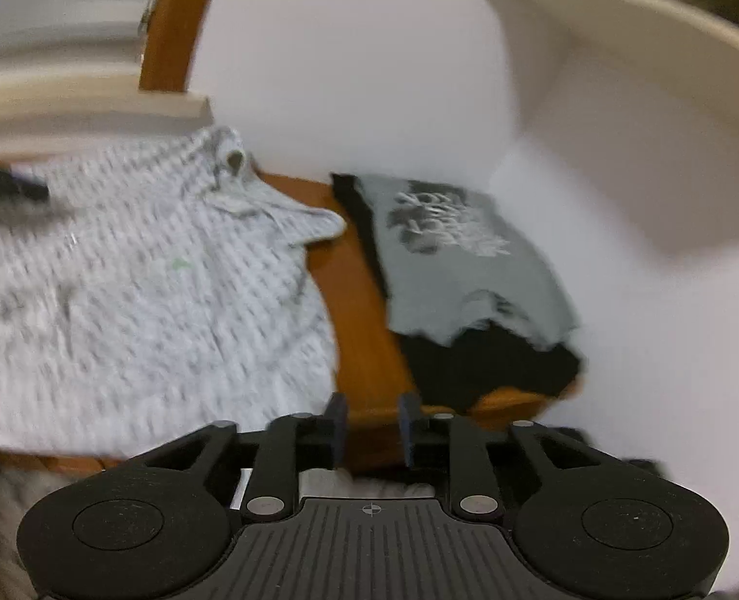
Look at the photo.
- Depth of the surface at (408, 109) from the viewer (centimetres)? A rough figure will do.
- 53 cm
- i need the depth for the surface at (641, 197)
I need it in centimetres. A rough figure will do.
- 38 cm
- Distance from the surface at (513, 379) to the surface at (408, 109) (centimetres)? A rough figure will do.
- 44 cm
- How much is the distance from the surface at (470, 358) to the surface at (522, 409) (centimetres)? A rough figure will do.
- 11 cm
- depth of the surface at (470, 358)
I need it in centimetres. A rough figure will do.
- 37 cm
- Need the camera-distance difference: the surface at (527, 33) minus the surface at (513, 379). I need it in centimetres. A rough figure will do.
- 7 cm
